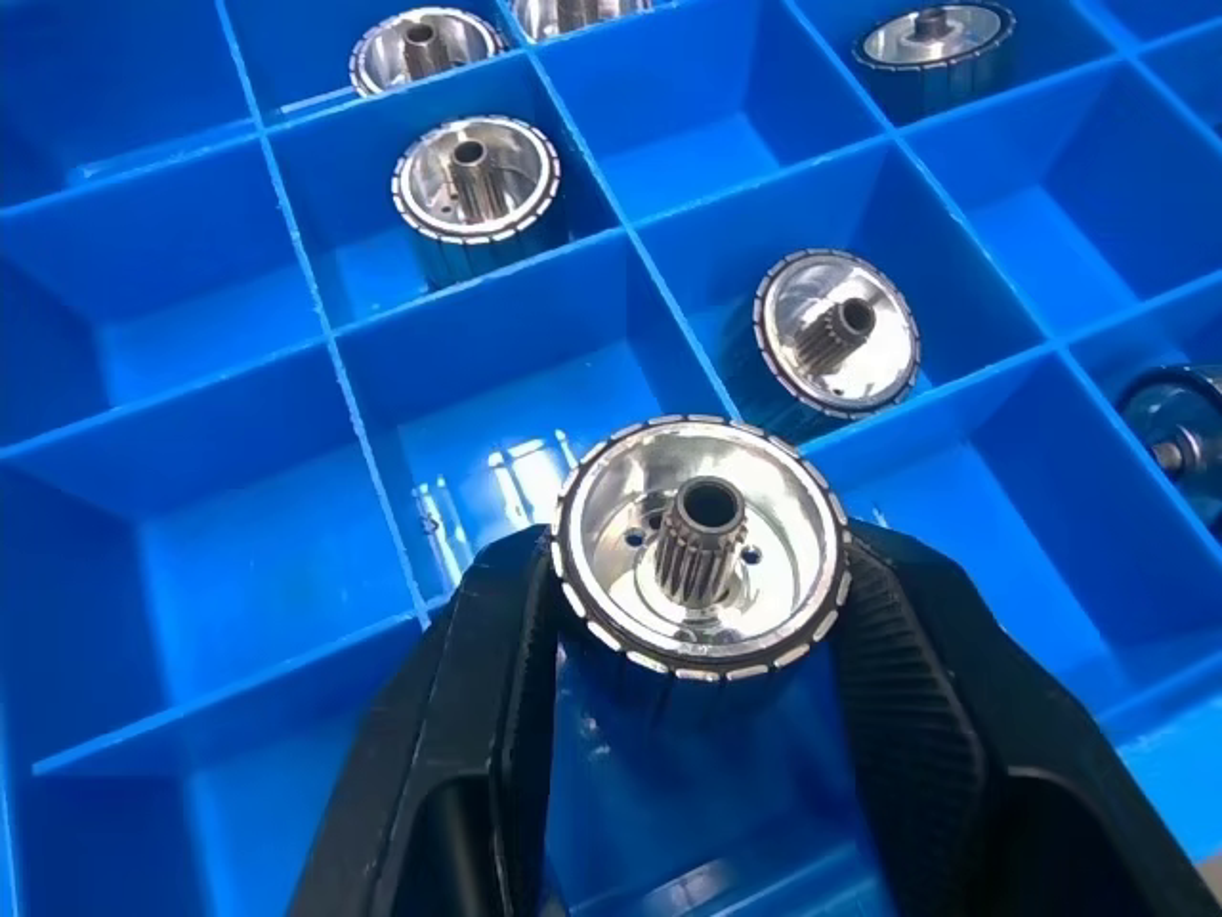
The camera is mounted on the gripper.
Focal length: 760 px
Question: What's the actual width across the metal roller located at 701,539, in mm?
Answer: 34 millimeters

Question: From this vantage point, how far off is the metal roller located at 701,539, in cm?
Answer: 8.1 centimeters

